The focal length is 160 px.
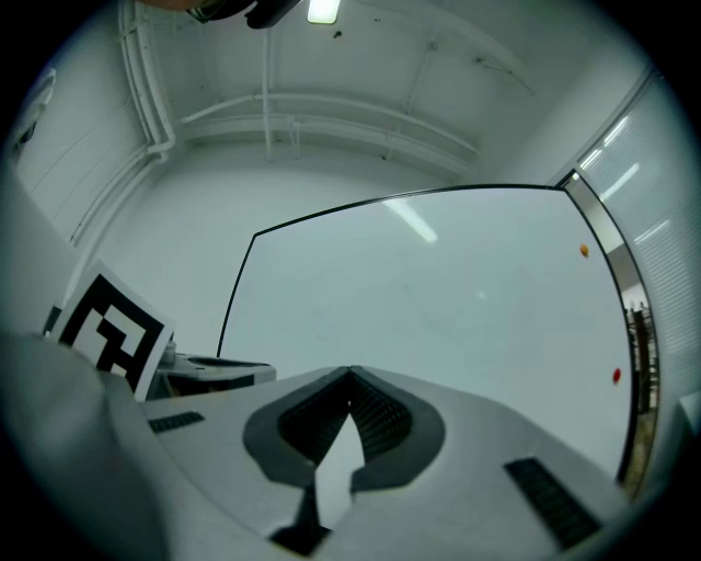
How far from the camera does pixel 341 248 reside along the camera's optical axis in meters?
0.440

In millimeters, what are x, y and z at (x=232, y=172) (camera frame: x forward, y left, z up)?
(1272, 1195, 1085)

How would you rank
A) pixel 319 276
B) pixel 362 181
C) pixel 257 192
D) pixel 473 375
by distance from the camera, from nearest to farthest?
1. pixel 473 375
2. pixel 319 276
3. pixel 257 192
4. pixel 362 181

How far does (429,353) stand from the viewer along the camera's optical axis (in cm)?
26.9

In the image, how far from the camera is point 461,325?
268mm

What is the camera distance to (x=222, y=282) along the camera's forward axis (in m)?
0.929

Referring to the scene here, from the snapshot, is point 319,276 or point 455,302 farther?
point 319,276

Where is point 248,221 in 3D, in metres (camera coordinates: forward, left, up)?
(1.121, 0.804, 0.456)

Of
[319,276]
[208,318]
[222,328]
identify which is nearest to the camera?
[319,276]

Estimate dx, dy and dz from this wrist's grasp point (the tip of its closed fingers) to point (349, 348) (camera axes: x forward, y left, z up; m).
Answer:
(0.214, -0.003, -0.085)

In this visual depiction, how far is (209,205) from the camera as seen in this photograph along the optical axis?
1.092 m

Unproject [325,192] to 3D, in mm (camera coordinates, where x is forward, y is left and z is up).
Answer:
(1407, 240, 813)

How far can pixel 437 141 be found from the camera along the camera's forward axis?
161.2 cm

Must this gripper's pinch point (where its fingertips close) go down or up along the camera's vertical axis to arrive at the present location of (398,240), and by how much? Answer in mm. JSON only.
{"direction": "up", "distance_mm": 152}

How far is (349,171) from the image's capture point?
161.9 cm

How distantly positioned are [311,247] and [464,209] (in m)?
0.440

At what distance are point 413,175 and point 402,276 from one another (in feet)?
7.269

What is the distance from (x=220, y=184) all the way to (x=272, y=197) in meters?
0.595

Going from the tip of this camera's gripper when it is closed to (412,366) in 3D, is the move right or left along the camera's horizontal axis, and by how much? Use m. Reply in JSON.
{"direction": "right", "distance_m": 0.116}

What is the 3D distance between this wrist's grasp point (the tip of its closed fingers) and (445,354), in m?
0.244

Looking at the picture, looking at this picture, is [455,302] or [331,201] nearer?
[455,302]

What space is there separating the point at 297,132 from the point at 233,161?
0.756 m

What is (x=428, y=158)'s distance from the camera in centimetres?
166.7

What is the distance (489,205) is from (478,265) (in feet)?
0.661

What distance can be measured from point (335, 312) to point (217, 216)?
1.403 m

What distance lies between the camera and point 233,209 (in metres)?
1.130
